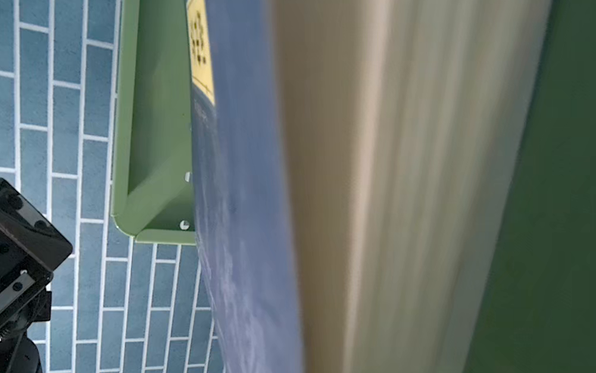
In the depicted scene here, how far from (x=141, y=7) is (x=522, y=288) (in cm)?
23.0

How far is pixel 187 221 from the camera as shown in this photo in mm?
266

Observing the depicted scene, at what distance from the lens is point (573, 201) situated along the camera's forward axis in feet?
0.271

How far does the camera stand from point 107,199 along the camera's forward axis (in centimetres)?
63.5

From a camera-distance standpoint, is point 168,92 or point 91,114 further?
point 91,114

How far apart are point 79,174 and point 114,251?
0.132 meters

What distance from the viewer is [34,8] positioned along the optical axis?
54.0 centimetres

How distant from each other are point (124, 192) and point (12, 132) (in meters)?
0.448

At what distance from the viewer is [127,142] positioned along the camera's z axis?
0.235 meters

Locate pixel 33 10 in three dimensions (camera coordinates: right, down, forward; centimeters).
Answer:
(-35.4, -21.8, 54.1)

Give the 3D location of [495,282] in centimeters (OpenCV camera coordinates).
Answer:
(4.6, 2.1, 9.6)

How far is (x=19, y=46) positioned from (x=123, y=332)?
0.457 metres

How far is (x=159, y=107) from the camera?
0.808 ft

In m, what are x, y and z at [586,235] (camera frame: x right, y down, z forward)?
(0.055, 0.009, 0.079)

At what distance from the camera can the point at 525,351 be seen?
8.7cm

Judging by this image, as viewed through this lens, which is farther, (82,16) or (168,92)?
(82,16)

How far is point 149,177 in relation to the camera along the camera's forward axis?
0.821 feet

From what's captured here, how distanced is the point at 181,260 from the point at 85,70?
1.063ft

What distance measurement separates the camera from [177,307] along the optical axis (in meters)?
0.728

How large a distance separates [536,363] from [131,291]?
70.8 centimetres
